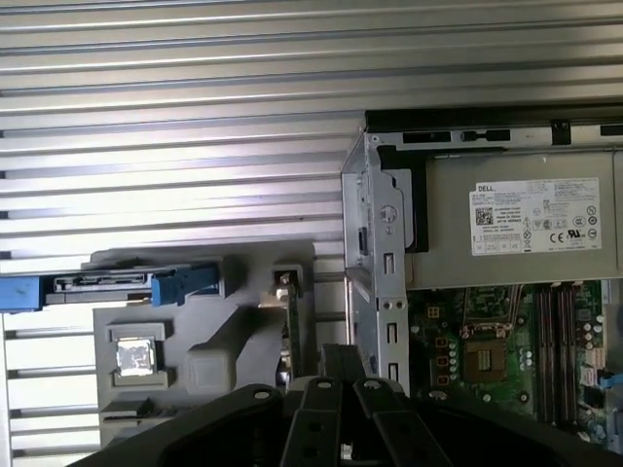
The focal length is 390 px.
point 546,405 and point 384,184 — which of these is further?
point 546,405

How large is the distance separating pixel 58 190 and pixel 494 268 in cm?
39.6

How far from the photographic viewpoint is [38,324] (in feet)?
1.246

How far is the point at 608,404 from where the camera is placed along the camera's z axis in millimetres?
386

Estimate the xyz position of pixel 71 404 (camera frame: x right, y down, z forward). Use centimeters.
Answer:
(-24.0, 16.7, 38.0)

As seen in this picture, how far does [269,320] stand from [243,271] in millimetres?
53

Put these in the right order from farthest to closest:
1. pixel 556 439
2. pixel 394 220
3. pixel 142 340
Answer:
pixel 142 340 > pixel 394 220 > pixel 556 439

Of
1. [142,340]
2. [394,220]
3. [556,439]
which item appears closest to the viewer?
[556,439]

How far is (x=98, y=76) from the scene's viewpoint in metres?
0.377

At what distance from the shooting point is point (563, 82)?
1.224 ft

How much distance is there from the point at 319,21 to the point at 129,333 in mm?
353

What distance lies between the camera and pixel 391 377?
0.682ft

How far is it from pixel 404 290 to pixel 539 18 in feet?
1.113

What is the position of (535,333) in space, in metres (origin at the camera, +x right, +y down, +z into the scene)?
(0.216, 0.092, 0.367)

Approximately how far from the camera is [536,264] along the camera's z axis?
0.224 metres

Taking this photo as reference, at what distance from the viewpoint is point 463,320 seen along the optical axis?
358 mm

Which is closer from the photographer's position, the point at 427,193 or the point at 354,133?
the point at 427,193

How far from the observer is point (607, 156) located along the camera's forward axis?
8.82 inches

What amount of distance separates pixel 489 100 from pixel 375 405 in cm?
36.0

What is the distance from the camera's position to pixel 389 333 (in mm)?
208

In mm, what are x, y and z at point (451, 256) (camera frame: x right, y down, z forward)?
(81, 11, 223)

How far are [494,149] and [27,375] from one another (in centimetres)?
46.1
